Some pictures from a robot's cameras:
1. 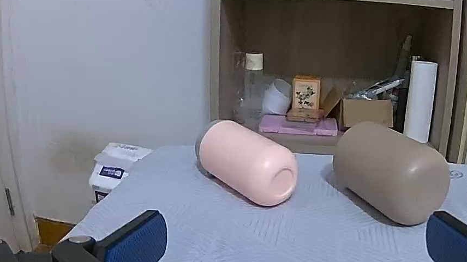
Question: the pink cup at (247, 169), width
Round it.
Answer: 0.06 meters.

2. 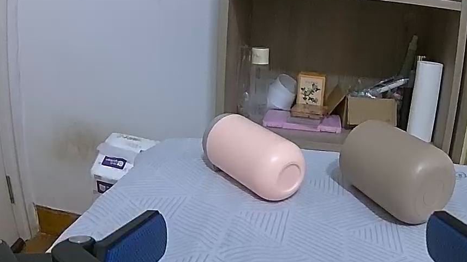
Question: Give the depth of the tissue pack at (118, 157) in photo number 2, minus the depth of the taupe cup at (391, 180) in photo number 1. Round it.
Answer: 0.60 meters.

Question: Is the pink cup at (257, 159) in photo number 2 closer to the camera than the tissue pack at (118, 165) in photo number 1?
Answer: Yes.

